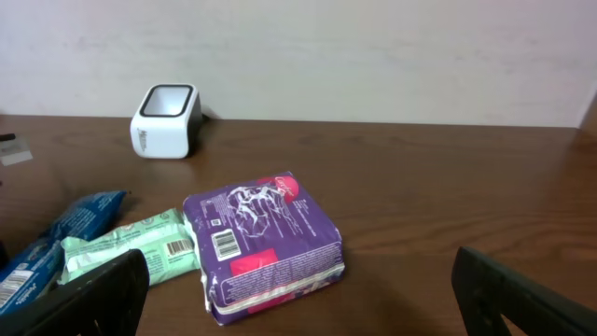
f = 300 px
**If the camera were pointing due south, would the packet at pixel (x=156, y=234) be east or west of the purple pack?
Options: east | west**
east

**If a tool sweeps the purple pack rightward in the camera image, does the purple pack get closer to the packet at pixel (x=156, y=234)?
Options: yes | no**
no

